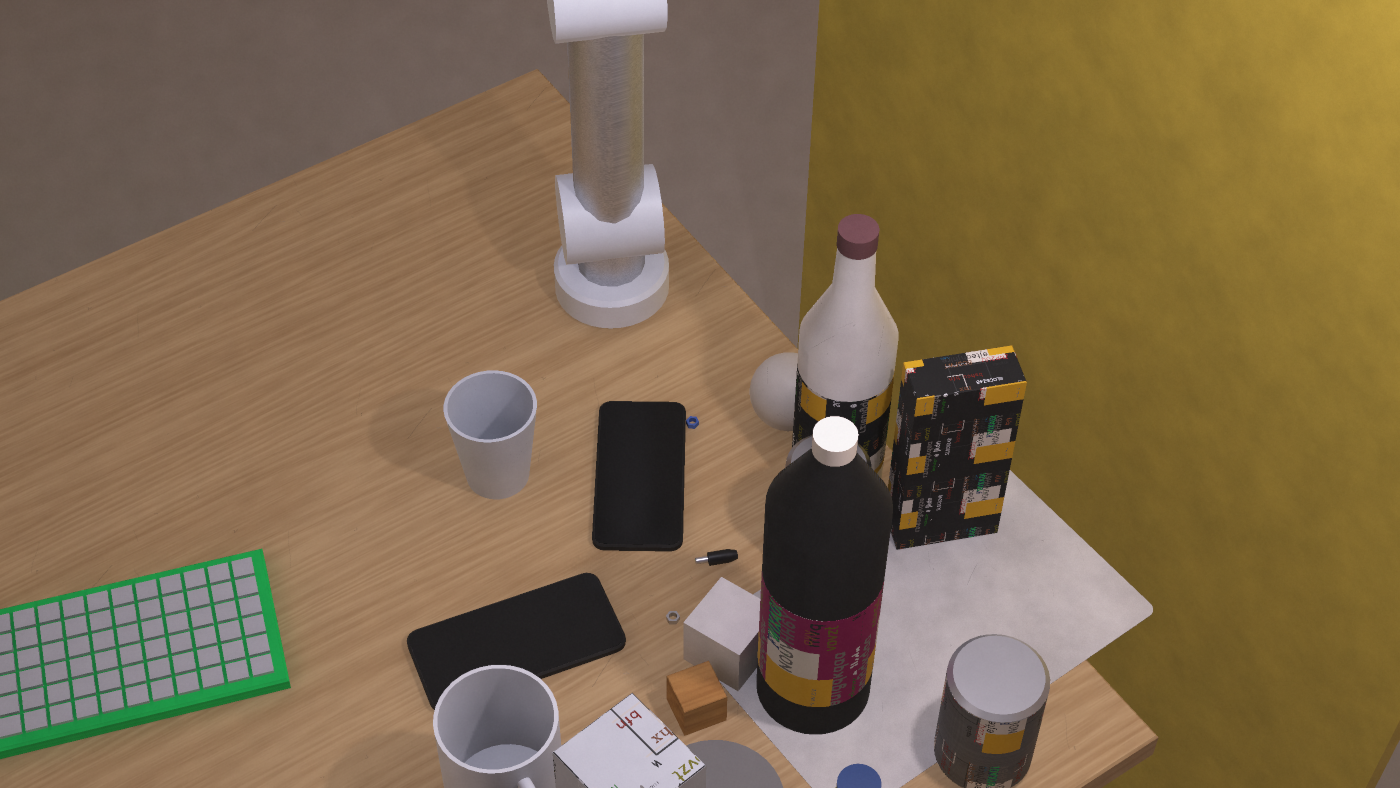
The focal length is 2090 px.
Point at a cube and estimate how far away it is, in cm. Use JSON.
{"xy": [724, 633], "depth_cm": 158.7}
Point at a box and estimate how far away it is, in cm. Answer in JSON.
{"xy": [954, 445], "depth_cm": 160.6}
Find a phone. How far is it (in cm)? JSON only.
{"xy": [639, 476], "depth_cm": 173.8}
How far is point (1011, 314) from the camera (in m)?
2.22
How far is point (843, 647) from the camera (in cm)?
150.1
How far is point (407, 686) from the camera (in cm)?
161.6
